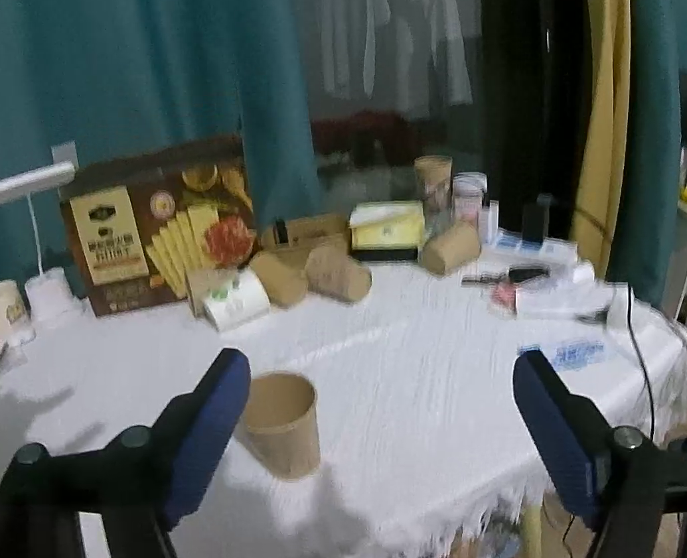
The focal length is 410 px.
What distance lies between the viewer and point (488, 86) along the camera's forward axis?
1.19 meters

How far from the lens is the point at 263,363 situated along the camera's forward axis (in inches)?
20.06

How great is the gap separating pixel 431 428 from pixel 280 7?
2.109ft

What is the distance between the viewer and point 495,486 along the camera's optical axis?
32.0 centimetres

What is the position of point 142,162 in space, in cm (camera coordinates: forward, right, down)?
(56.1, -31.7, -17.3)

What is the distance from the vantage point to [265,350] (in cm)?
53.3

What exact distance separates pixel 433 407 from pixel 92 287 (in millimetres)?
582

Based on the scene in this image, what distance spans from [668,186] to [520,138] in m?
0.51

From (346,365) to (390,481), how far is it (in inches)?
6.93

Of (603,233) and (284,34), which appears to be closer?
(284,34)

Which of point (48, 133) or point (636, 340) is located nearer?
point (636, 340)

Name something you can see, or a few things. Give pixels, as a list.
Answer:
- cup [283, 423]

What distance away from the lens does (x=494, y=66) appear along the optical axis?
113.4 cm

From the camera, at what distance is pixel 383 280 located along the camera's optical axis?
66.2cm

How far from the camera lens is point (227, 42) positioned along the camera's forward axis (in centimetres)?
59.9

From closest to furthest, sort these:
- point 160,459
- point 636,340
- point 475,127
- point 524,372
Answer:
point 160,459 → point 524,372 → point 636,340 → point 475,127

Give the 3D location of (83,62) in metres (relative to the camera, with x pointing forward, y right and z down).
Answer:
(0.540, -0.475, -0.368)

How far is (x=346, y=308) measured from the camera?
23.75 inches
